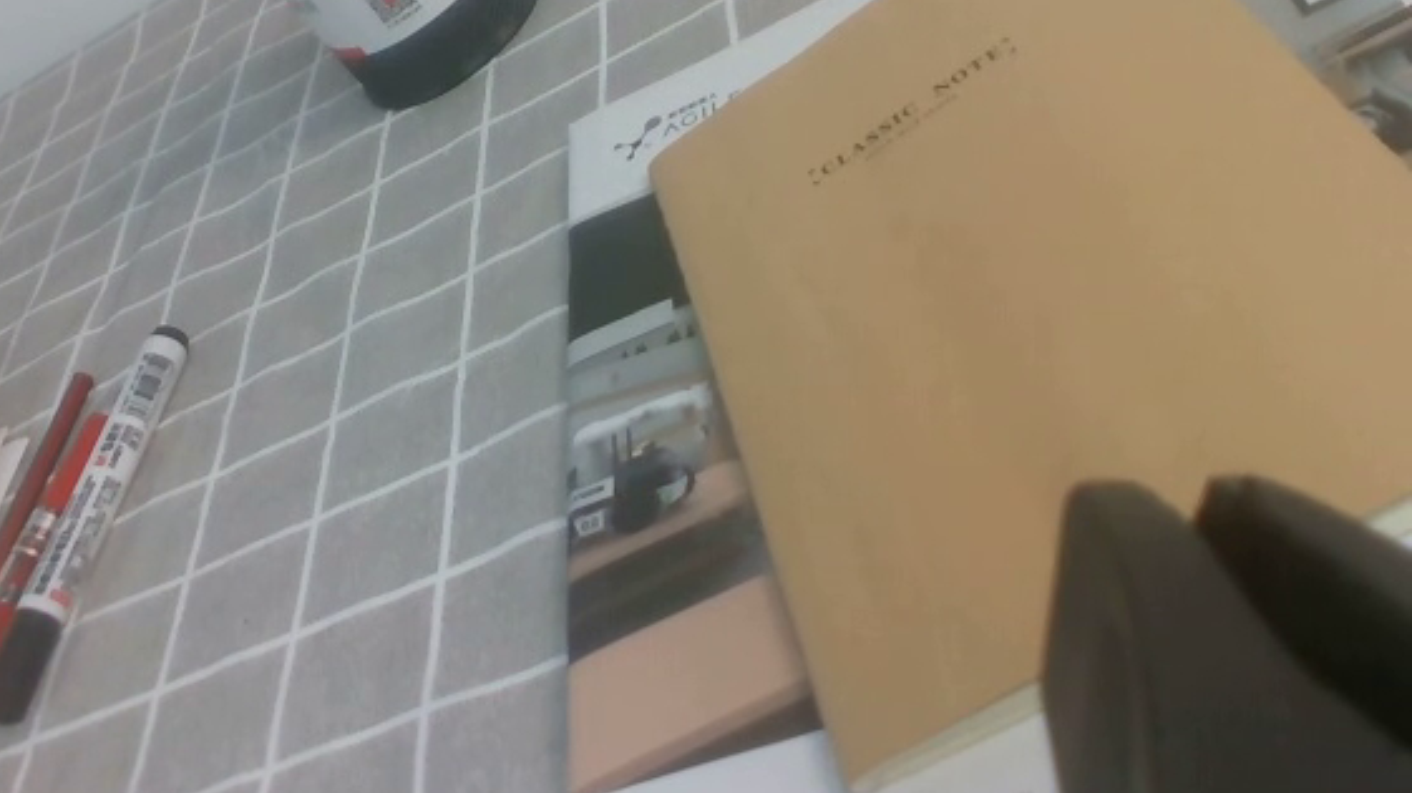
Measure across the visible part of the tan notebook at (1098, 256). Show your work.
Real span ≈ 14.0 cm
Edge pixels: (737, 445), (1360, 121)
Apparent span = √((1360 - 737)² + (445 - 121)²) = 702 px
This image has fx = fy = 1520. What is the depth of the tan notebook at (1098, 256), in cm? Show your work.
Depth = focal length · real span / apparent span = 1520 · 14.0 / 702 = 30.3 cm
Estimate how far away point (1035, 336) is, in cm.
30.7
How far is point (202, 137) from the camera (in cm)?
66.4
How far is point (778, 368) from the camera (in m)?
0.35
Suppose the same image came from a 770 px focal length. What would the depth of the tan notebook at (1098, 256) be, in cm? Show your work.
Depth = focal length · real span / apparent span = 770 · 14.0 / 702 = 15.4 cm
